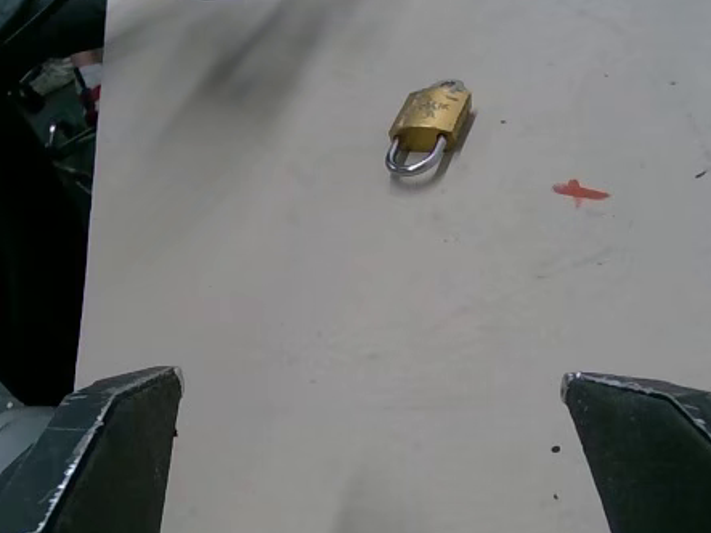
Question: How wide must the gripper open to fit around the padlock in inches? Answer in JSON.
Answer: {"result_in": 1}

Question: Please tell me the depth of the padlock as seen from the camera. Report lengths in inches. Answer in JSON.
Answer: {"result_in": 9}

